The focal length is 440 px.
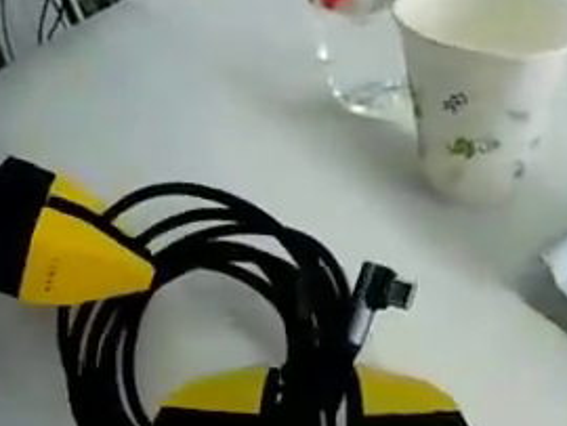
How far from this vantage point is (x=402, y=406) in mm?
86

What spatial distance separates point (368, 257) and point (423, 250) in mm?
22

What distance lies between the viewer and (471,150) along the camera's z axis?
155 millimetres

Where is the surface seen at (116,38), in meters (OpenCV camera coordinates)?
(-0.179, -0.180, 0.418)

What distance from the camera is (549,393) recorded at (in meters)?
0.12

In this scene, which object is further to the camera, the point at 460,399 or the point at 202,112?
the point at 202,112

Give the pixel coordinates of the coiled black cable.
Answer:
(223, 292)

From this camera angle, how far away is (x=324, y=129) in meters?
0.24

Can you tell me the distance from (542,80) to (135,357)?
0.18 m

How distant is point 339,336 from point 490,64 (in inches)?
3.73

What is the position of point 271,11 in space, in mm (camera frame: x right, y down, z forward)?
(-12, -181, 371)

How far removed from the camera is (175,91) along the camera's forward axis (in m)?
0.30

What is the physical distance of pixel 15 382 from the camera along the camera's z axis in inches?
6.56

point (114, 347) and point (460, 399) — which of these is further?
point (114, 347)

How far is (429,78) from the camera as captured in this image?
14.4 centimetres

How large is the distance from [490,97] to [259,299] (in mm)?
114

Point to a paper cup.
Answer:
[479,82]

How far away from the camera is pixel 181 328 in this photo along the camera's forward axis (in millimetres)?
172
